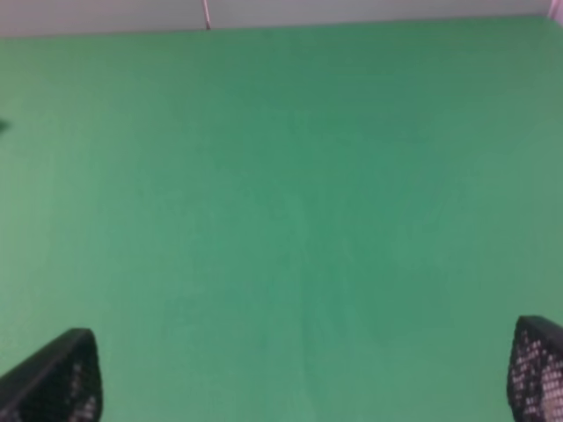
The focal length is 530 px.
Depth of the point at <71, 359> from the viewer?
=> 0.101 m
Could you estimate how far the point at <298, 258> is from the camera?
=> 0.434 m
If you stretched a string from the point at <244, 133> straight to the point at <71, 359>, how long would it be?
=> 0.448 m
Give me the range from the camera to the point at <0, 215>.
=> 0.476 m
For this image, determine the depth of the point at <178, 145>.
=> 0.528 m
